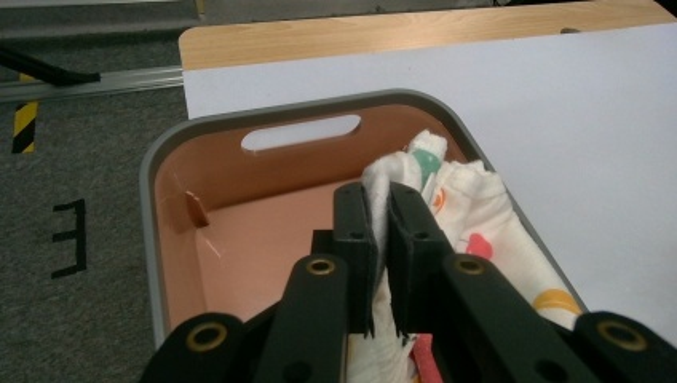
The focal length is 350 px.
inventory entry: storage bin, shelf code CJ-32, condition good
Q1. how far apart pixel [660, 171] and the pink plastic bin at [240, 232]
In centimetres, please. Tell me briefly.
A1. Best guess: 43.0 cm.

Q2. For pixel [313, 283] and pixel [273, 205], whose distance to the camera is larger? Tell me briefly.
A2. Probably pixel [273, 205].

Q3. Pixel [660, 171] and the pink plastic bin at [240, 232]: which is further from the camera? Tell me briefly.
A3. Pixel [660, 171] is farther.

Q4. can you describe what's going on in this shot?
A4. a black two-fingered gripper is pinching a white cloth with colorful printed shapes at the right side of a brownish-pink bin with a grey rim. the bin is on a white-covered wooden table, and there's grey carpet with bits of tape on the left.

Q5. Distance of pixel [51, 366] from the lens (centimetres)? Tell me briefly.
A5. Somewhere near 71.5 cm.

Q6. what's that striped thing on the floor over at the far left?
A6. black and yellow hazard tape

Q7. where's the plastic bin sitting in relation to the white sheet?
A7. the bin is sitting on top of the white sheet.

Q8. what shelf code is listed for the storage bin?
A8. CJ-32

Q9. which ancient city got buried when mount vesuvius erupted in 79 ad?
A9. pompeii

